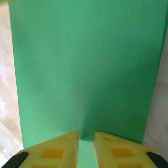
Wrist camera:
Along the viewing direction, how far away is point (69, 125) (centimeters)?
That's 9.8 cm.
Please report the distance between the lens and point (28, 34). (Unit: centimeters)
I'd estimate 9.1 cm.
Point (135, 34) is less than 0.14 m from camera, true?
Yep
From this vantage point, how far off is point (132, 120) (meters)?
I'd estimate 0.073 m.
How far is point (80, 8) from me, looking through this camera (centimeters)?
6.8 cm or so.
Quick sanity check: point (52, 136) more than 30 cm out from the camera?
Nope
